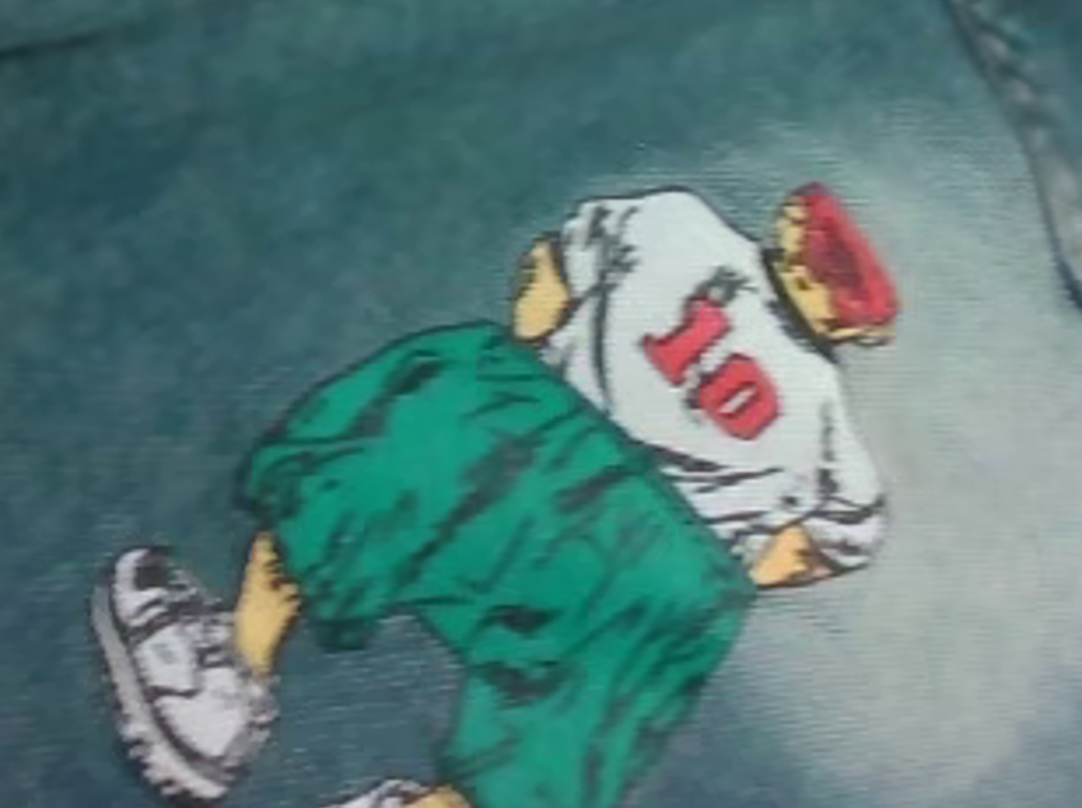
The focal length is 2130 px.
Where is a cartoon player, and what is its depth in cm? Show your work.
Pixel: (569, 487)
Edges: (379, 358), (683, 715)
Apparent span = sqrt((683 - 379)**2 + (715 - 358)**2) = 469 px
Physical span ~ 5.6 cm
Distance = focal length * physical span / apparent span = 2130 * 5.6 / 469 = 25.4 cm
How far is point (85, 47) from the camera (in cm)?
22.9
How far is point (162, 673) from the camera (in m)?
0.21
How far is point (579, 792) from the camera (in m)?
0.24
